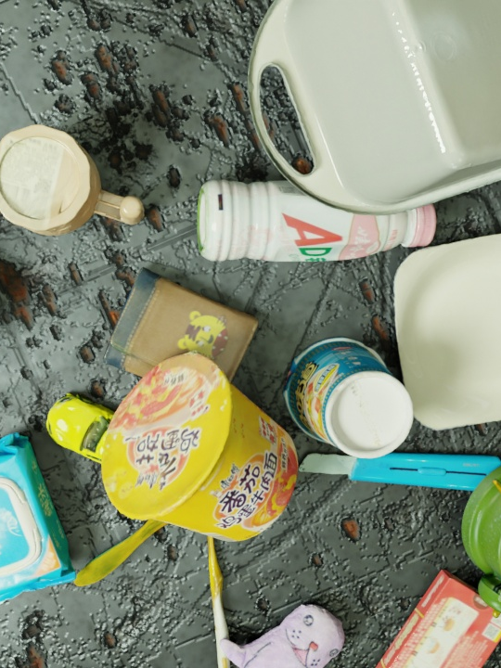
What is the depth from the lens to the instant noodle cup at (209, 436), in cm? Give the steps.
Edges: (126, 395), (266, 530)
True span across the line of sight ~ 15.9 cm
Apparent span = sqrt((266 - 126)**2 + (530 - 395)**2) = 194 px
Focal length ~ 850 px
Distance = focal length * true span / apparent span = 850 * 15.9 / 194 = 69.7 cm
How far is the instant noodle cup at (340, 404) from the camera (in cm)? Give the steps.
Edges: (284, 399), (411, 399)
True span across the line of sight ~ 10.6 cm
Apparent span = 411 - 284 = 127 px
Distance = focal length * true span / apparent span = 850 * 10.6 / 127 = 70.9 cm
